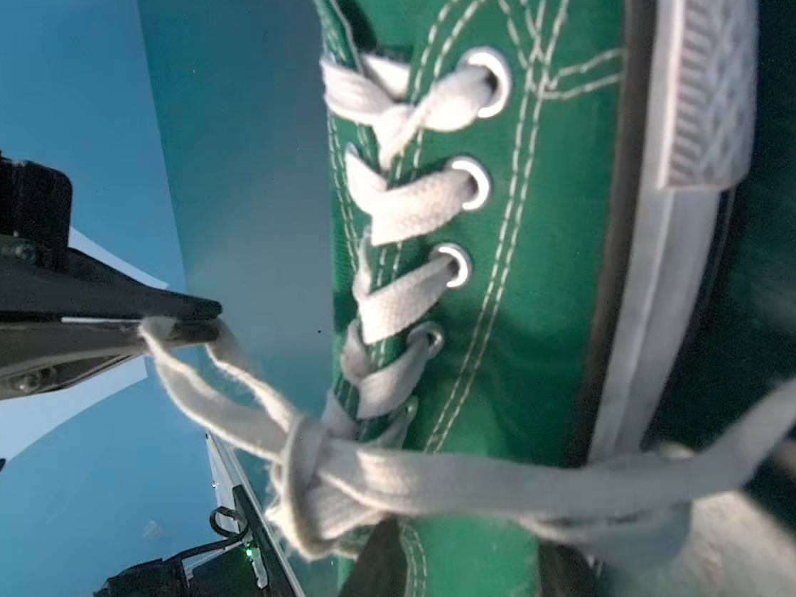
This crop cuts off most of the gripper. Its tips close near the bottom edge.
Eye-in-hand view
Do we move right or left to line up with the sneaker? right
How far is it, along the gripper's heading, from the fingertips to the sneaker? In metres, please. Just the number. 0.013
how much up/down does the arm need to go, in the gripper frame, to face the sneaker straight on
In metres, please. up 0.087
